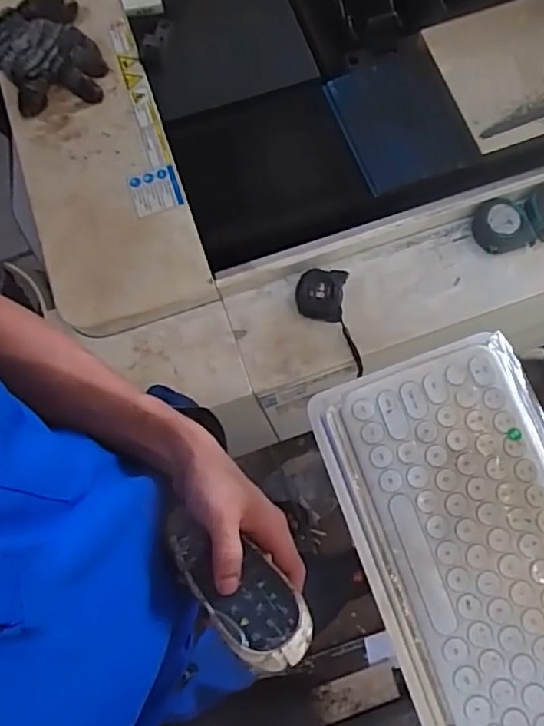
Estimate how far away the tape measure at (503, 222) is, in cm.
84.0
